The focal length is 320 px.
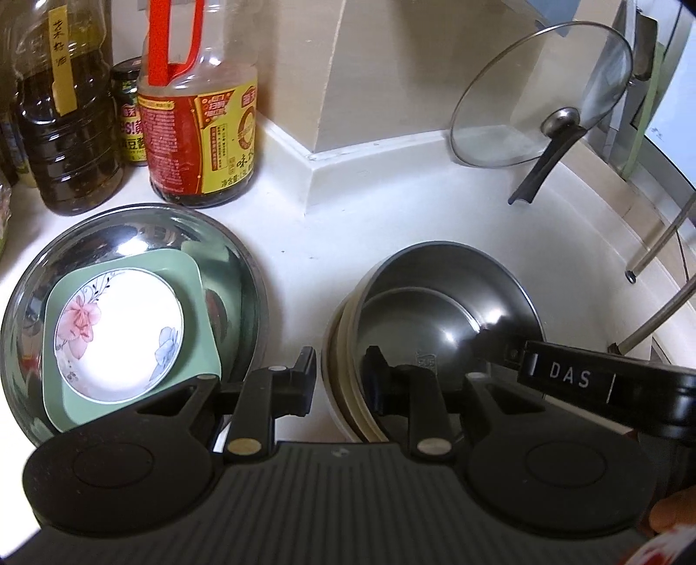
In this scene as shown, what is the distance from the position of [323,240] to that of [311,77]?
5.85 inches

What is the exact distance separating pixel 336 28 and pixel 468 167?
34.4cm

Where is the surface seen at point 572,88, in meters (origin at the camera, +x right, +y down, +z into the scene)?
(0.416, -0.333, 0.395)

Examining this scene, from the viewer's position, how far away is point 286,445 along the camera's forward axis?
61 mm

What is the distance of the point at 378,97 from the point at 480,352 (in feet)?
0.79

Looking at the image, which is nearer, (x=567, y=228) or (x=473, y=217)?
(x=473, y=217)

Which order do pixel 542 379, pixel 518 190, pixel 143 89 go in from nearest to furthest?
pixel 542 379 < pixel 143 89 < pixel 518 190

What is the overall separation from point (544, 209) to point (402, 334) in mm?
423

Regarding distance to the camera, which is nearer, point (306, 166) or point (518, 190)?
point (306, 166)

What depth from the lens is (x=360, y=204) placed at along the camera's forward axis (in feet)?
1.12

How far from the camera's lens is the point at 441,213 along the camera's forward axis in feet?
1.20

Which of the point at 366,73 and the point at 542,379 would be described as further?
the point at 366,73

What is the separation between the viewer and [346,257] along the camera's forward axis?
0.29 metres

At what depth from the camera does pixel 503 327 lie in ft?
0.55

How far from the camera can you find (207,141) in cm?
23.6

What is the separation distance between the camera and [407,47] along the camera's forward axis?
0.24 metres

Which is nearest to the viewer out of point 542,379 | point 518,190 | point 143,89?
point 542,379

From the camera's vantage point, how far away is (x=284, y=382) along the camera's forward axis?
0.10 metres

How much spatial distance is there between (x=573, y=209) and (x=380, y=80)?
0.47m

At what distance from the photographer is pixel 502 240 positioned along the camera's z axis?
365 mm

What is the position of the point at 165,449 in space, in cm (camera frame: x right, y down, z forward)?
(-3.6, 3.7, 5.4)

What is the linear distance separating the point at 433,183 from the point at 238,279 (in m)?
0.30

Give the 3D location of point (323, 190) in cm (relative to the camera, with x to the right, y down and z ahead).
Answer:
(-1.6, -8.1, 30.4)
